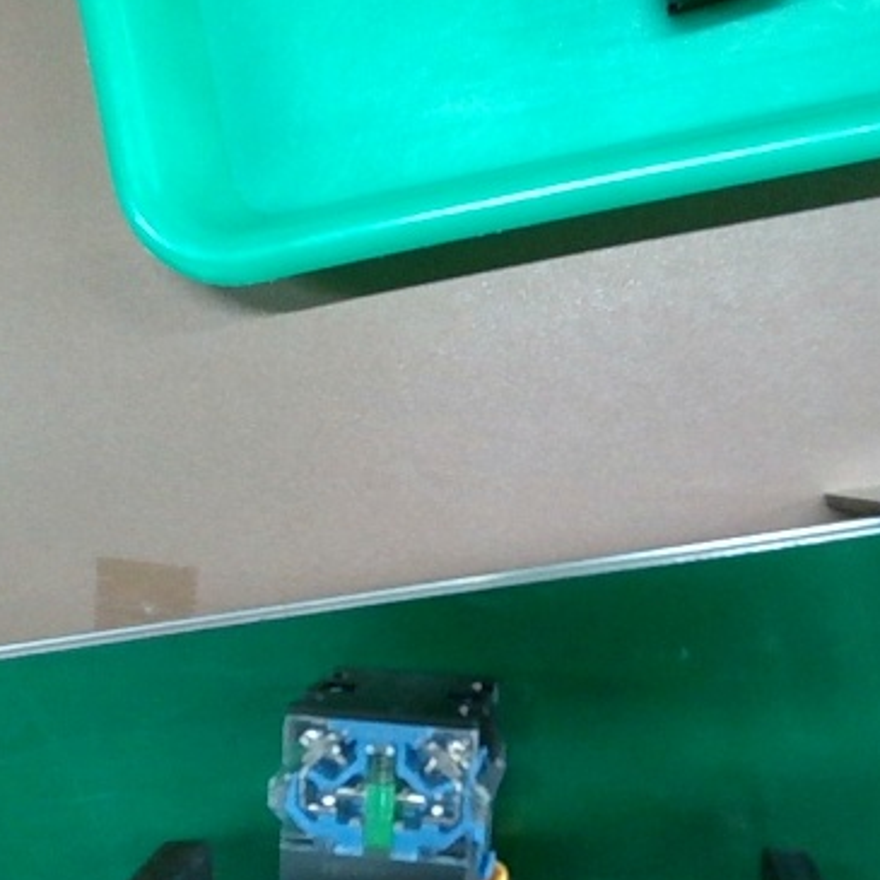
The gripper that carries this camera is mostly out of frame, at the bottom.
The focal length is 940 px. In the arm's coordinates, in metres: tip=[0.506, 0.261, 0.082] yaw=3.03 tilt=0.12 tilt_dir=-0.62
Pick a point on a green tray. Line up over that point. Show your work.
Green tray: at (317, 107)
Where the gripper would land: (494, 871)
Error right in the picture ≈ -0.058 m
Error up in the picture ≈ 0.166 m
Picture right, in the arm's axes = (cos(yaw), sin(yaw)) = (cos(3.03), sin(3.03)) = (-0.994, 0.111)
Picture up, in the arm's axes = (-sin(yaw), cos(yaw)) = (-0.111, -0.994)
Move = error right * picture right + error up * picture up = -0.058 * (-0.994, 0.111) + 0.166 * (-0.111, -0.994) = (0.039, -0.171) m
Goal = tip + move = (0.506, 0.261) + (0.039, -0.171) = (0.545, 0.090) m
Length of the move = sqrt(0.039^2 + (-0.171)^2) = 0.175 m
Lined up before the move (within 0.02 m)? 0.175 >= 0.02, so no
